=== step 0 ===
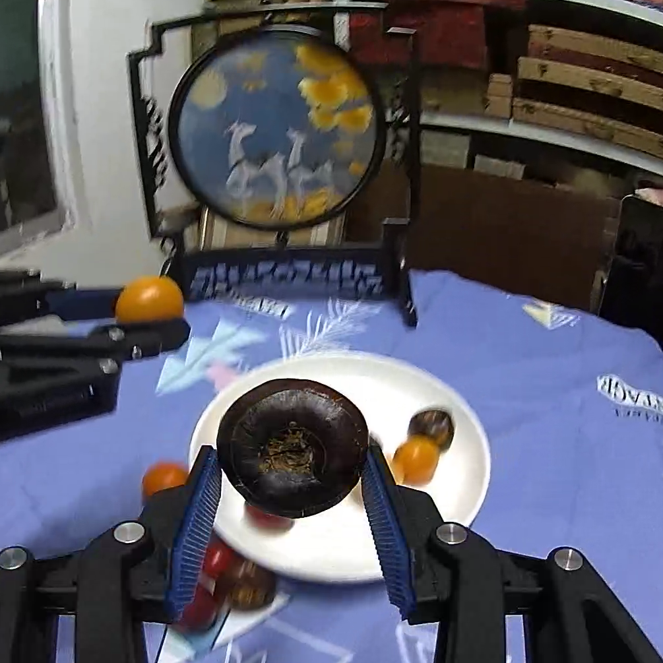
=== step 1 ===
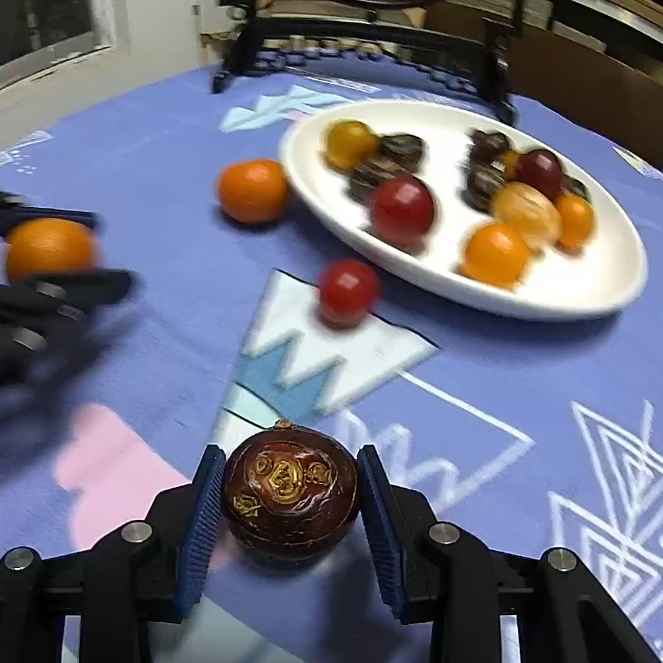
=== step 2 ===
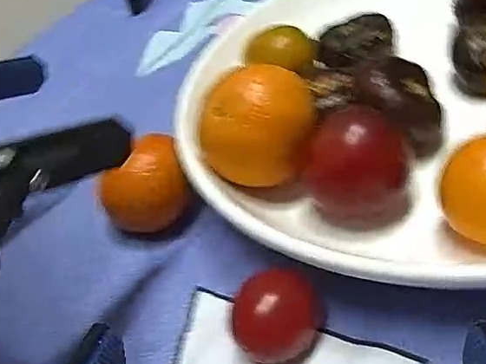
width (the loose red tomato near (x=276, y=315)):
2.9 cm.
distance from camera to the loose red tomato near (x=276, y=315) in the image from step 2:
15.4 cm.
